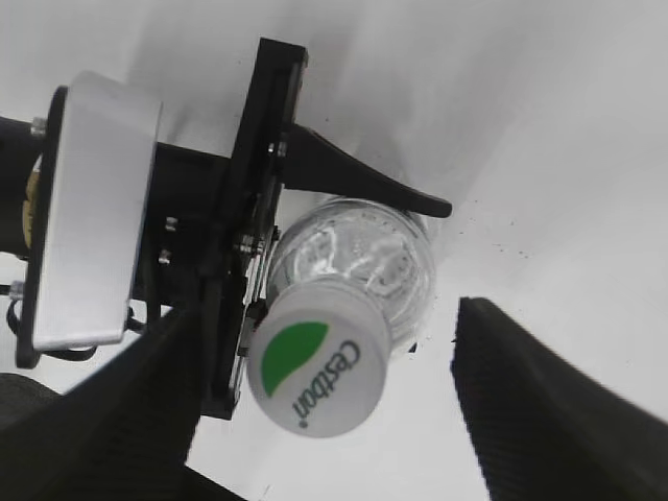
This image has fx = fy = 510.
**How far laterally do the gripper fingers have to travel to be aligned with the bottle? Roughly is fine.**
Right: 7 mm.

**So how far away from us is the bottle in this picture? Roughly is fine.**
About 111 mm.

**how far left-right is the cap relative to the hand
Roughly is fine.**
Left: 3 mm.

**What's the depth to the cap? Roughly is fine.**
About 109 mm.

